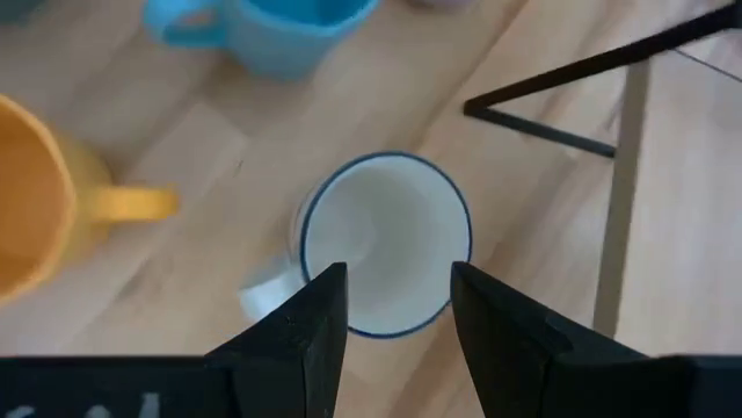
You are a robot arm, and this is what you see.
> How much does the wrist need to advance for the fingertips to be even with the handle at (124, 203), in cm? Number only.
5.1
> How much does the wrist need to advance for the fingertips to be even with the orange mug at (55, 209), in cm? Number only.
10.2
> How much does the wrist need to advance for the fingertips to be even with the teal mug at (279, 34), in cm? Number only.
9.3
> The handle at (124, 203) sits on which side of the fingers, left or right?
left
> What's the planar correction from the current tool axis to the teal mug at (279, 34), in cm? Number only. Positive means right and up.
(-5.1, 7.1)
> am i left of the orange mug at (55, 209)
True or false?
false
